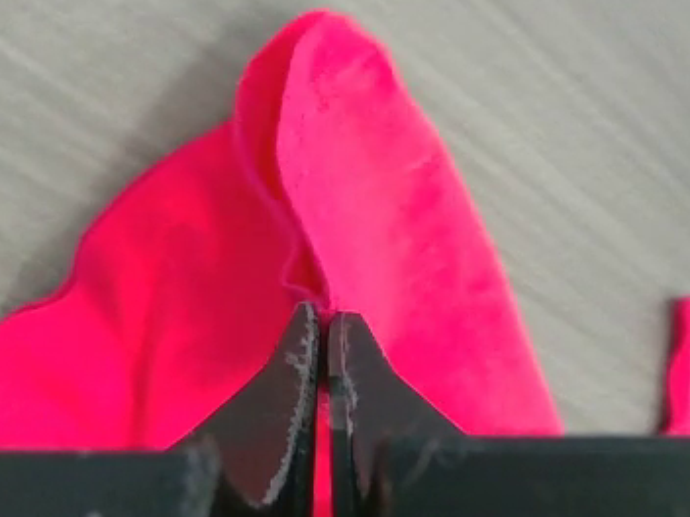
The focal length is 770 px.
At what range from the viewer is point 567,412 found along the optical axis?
37.8cm

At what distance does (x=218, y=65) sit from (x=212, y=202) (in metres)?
0.053

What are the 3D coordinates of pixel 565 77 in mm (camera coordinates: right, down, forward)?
(110, -91, 382)

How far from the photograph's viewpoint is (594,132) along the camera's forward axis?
0.394m

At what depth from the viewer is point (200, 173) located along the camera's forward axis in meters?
0.263

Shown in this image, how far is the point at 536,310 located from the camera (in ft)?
1.204

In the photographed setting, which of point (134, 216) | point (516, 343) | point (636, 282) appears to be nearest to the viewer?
point (134, 216)

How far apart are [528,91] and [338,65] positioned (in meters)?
0.122

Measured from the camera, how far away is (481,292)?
323 mm

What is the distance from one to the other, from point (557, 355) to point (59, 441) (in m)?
0.234

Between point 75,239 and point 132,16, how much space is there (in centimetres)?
7.9

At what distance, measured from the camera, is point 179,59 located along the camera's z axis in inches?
10.62

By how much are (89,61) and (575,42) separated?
246 mm

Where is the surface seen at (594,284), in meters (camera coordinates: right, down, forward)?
(0.127, 0.013, 0.391)

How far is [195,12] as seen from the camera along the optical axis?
273 mm

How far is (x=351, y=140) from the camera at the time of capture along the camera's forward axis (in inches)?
11.29

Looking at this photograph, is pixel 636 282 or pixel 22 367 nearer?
pixel 22 367

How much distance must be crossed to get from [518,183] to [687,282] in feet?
0.470

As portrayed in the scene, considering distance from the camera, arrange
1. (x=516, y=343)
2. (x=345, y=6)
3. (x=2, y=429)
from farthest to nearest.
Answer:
(x=516, y=343)
(x=345, y=6)
(x=2, y=429)

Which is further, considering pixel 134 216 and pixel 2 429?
pixel 134 216

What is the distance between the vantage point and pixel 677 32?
436 mm

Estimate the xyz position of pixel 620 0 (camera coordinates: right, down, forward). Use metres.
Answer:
(0.148, -0.139, 0.408)

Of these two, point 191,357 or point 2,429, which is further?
point 191,357
